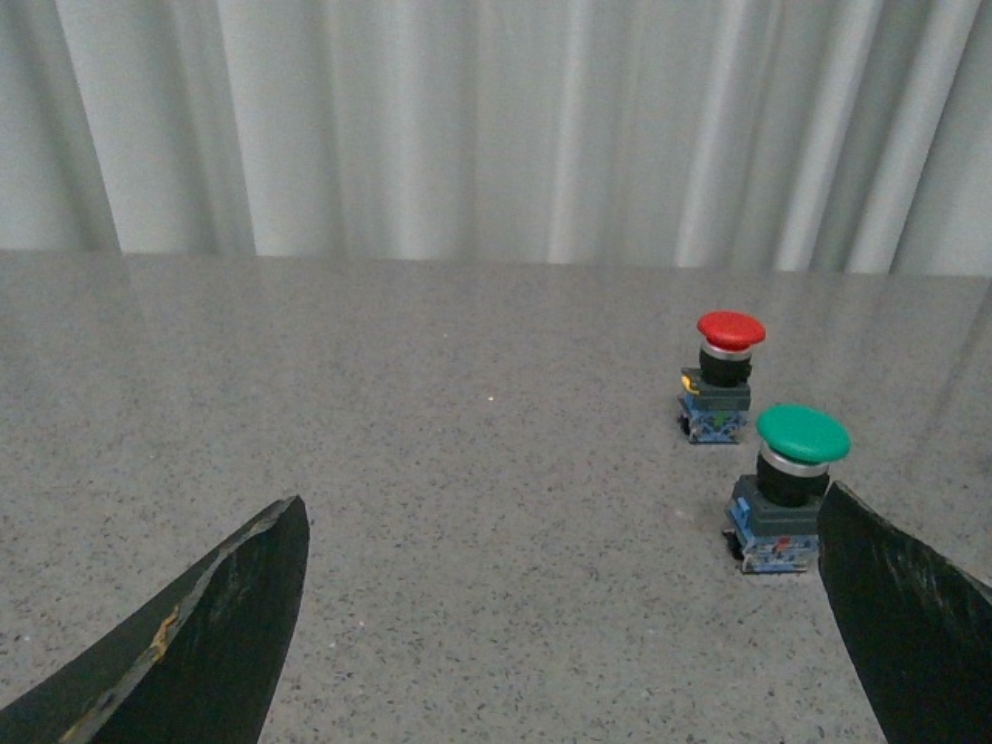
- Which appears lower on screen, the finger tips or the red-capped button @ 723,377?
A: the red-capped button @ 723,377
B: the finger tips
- B
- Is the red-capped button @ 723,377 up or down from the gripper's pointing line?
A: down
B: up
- A
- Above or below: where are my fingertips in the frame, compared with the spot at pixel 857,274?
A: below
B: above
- A
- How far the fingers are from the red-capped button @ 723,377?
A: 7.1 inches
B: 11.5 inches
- B
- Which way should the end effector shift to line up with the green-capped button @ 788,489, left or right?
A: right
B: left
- A
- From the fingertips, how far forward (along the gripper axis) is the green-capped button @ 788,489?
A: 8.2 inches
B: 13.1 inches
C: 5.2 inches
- C
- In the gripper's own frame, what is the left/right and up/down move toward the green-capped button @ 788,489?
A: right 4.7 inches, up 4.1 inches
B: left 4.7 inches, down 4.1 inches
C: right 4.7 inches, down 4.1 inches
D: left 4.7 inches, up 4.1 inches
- C
